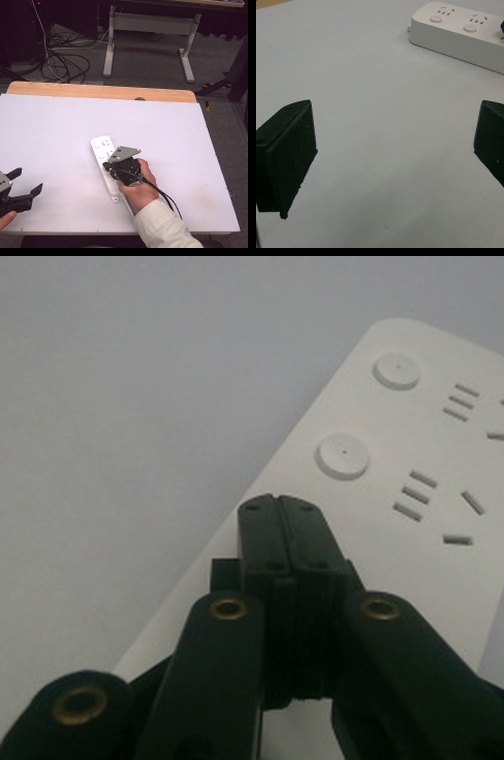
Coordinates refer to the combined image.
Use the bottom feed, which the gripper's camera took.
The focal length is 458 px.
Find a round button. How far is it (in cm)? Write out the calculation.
Location: (343, 454)
Opposite edges: (316, 456), (368, 456)
Apparent size = 368 − 316 = 52 px
Actual size ≈ 1.5 cm
Depth = focal length × actual size / apparent size = 458 × 1.5 / 52 = 13.2 cm
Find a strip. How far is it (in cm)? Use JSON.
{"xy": [431, 483], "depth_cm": 12.8}
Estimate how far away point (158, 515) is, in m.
0.153
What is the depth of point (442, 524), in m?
0.119
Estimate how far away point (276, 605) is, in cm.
7.3
